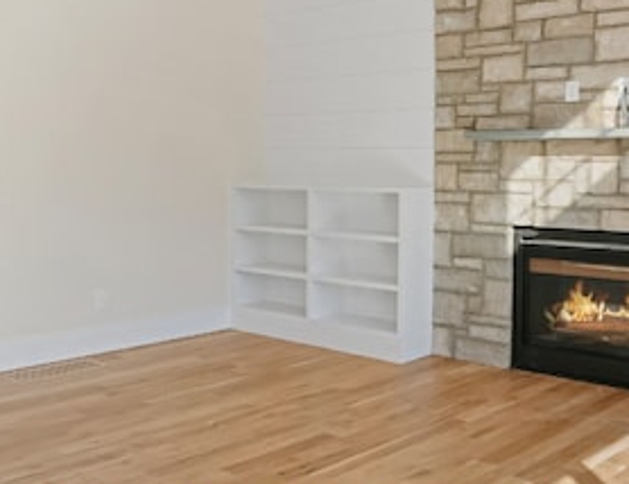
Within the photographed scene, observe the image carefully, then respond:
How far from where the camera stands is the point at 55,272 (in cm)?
534

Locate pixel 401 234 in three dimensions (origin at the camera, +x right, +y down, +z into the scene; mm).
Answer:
(557, -65, 5684)

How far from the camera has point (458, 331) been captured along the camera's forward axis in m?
5.85

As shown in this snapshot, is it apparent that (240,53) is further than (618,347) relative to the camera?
Yes

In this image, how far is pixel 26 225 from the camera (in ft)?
16.8

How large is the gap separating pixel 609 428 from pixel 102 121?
3509 mm

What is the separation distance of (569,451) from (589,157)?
1928 mm

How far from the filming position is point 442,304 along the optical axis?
5.92 meters

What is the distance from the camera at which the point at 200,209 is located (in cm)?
631

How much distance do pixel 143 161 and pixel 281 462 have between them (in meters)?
2.81

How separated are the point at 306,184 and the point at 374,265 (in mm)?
803

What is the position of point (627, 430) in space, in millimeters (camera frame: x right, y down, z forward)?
(1492, 896, 4394)

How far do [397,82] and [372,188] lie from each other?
811 millimetres

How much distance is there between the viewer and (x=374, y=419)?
439 cm

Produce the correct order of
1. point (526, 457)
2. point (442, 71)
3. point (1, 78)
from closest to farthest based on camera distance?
point (526, 457) → point (1, 78) → point (442, 71)

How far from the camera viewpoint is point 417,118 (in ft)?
19.5

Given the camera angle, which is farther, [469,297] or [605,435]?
[469,297]

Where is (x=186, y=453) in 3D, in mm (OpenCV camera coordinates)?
(-575, 928, 3780)

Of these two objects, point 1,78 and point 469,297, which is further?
point 469,297

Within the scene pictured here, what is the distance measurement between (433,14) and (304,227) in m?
1.89

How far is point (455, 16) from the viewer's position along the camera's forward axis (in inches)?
224

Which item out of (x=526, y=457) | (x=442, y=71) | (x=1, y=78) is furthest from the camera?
(x=442, y=71)

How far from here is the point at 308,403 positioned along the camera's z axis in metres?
4.63
